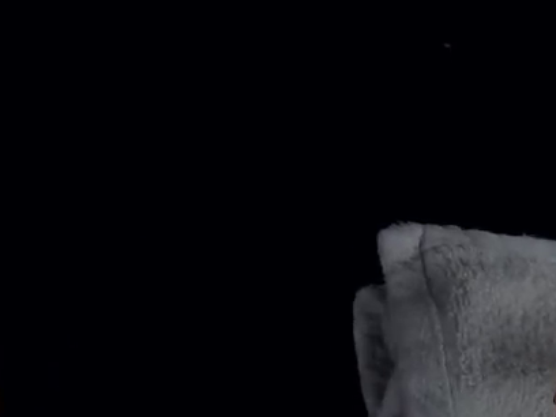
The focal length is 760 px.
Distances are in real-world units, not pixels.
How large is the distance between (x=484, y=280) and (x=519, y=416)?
37 millimetres

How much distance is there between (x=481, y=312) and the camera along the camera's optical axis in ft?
0.603

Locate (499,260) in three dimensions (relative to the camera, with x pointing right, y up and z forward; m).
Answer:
(0.058, -0.014, 0.189)

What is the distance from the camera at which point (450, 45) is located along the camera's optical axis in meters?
0.267

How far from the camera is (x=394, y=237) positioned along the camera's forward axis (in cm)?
19.9

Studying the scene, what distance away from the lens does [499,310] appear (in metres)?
0.184

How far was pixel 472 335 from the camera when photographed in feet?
0.600

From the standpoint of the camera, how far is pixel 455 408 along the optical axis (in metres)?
0.180

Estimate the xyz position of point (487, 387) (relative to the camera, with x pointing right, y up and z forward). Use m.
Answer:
(0.053, -0.045, 0.181)

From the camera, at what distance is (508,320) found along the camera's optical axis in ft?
0.600

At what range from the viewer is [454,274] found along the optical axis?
0.616 ft

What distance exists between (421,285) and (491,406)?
1.45 inches

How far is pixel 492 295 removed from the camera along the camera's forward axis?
18.5cm

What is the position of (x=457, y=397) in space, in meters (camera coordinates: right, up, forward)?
(0.045, -0.048, 0.180)
